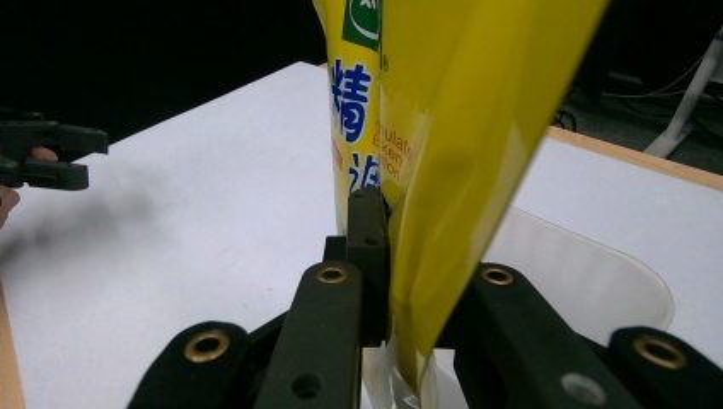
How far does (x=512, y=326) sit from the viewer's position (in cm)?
6.1

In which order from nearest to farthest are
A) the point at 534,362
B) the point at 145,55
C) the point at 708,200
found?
the point at 534,362
the point at 708,200
the point at 145,55

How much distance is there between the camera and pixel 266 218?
0.37 metres

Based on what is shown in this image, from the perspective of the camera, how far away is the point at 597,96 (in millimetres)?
1446

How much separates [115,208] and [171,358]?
1.430 feet

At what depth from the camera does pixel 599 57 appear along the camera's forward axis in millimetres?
1411

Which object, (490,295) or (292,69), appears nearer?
(490,295)

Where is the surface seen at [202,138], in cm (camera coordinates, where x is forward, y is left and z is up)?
(50.8, 21.8, 9.0)

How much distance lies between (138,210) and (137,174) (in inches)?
3.07

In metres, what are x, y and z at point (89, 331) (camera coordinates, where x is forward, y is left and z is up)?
(0.295, 0.217, -0.102)

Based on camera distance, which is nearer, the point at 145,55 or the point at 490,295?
the point at 490,295

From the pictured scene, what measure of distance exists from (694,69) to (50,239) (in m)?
1.78

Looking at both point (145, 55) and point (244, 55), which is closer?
point (145, 55)

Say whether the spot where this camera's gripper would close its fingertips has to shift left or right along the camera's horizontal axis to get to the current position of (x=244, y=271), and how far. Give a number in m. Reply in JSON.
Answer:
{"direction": "left", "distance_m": 0.109}

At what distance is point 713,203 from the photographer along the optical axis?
0.31 meters

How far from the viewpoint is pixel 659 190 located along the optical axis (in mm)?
326

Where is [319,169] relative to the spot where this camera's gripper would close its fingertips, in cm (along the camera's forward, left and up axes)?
(30.4, 5.5, 4.5)

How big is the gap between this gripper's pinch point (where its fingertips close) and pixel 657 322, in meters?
0.14

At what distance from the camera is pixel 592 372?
0.05 meters

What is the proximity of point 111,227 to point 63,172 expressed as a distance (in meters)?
0.10

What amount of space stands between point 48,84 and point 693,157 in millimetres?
1889

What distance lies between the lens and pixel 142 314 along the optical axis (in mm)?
301

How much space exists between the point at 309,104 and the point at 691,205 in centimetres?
44.6

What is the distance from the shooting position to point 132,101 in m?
0.86

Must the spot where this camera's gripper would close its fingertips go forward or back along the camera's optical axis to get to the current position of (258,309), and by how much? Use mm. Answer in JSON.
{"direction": "forward", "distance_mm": 176}

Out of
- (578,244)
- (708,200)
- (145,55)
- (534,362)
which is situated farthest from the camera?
(145,55)

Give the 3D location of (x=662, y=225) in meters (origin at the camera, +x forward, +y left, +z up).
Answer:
(0.296, -0.243, -0.017)
